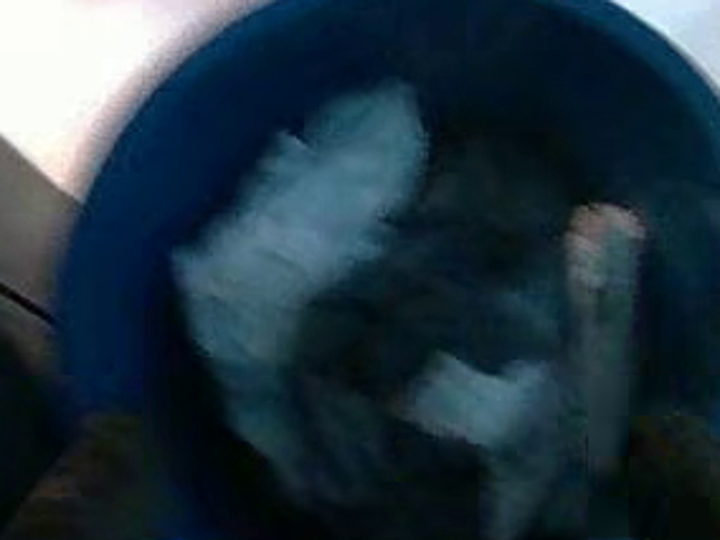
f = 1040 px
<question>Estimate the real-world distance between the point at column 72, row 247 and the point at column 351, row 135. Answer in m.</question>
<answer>0.172 m</answer>
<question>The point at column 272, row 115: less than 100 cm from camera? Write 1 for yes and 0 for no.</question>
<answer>1</answer>
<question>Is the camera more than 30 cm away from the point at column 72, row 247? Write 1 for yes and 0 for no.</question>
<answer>1</answer>
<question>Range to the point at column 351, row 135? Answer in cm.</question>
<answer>54.9 cm</answer>
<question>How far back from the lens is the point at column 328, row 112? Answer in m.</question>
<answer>0.545 m</answer>
